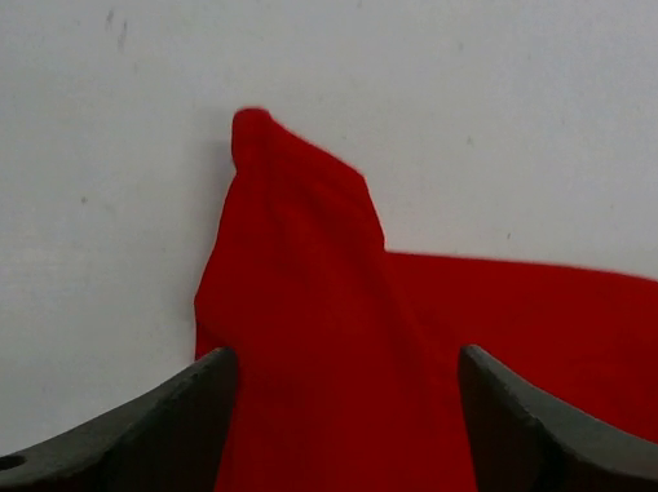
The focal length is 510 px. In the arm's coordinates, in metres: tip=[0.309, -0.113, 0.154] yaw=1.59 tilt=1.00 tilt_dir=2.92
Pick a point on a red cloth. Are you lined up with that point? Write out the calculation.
Red cloth: pixel (348, 473)
Spot straight below the gripper: (275, 339)
Error right in the picture ≈ 0.044 m
Error up in the picture ≈ -0.073 m
Picture right, in the arm's axes = (cos(yaw), sin(yaw)) = (cos(1.59), sin(1.59)) = (-0.019, 1.000)
Picture up, in the arm's axes = (-sin(yaw), cos(yaw)) = (-1.000, -0.019)
Move = error right × picture right + error up × picture up = 0.044 × (-0.019, 1.000) + (-0.073) × (-1.000, -0.019) = (0.072, 0.045) m
Goal = tip + move = (0.309, -0.113) + (0.072, 0.045) = (0.381, -0.068) m
Distance to move = √(0.072² + 0.045²) = 0.085 m
Lined up (within 0.02 m)? 0.085 ≥ 0.02, so no
